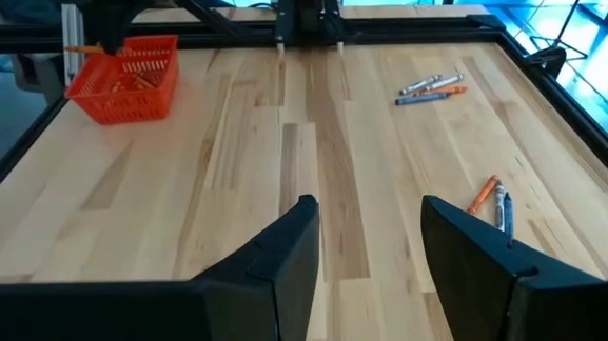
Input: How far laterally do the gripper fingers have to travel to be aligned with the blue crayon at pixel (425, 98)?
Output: Right by 0.111 m.
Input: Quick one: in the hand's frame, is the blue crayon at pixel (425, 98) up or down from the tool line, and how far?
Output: Down by 0.051 m.
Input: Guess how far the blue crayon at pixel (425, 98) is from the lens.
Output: About 0.516 m.
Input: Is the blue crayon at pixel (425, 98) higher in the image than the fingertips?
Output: Yes.
